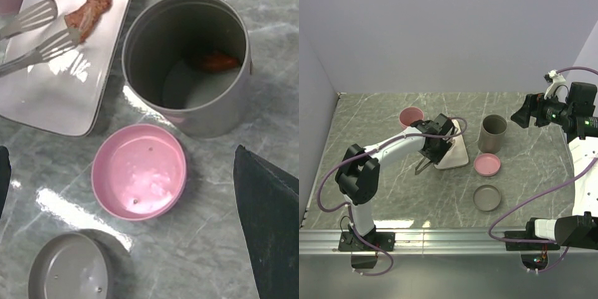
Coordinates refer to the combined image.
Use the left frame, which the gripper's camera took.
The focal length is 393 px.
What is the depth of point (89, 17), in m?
0.501
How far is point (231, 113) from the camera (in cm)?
37.0
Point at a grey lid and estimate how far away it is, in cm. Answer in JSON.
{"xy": [71, 282], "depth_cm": 46.3}
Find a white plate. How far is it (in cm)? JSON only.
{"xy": [57, 85], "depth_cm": 51.3}
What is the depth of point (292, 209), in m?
0.093
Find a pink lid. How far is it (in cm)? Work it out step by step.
Position in the image: (138, 172)
Edges: (139, 123), (139, 219)
Apparent size = 219 - 123 = 96 px
Actual size ≈ 11.0 cm
Depth = focal length × actual size / apparent size = 393 × 11.0 / 96 = 45.0 cm
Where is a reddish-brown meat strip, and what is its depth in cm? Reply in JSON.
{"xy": [88, 11], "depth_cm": 50.0}
